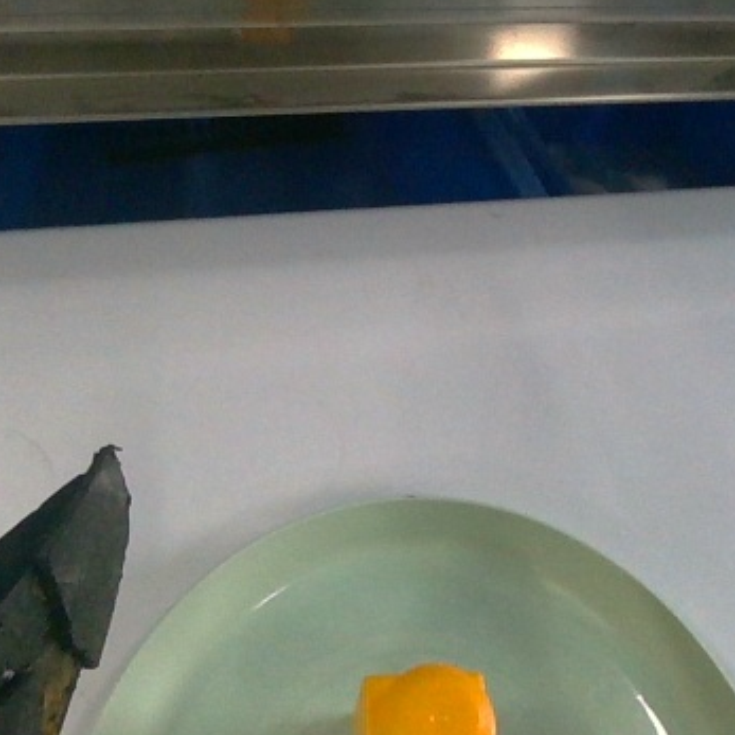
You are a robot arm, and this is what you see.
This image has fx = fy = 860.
What is the two-direction offset between the gripper axis and the glossy orange-yellow plastic block at pixel (426, 719) in mm?
Left: 1mm and down: 104mm
how much do i slide the jaws over and up or down so they're lined up on the green plate at pixel (234, 702)
Answer in mm.
Left: 52mm and down: 142mm
How far past the fingertips, in the pointing direction, is the glossy orange-yellow plastic block at pixel (426, 719) in mm?
42mm
how much further forward from fingertips to the green plate at pixel (234, 702)
Answer in mm.
73mm
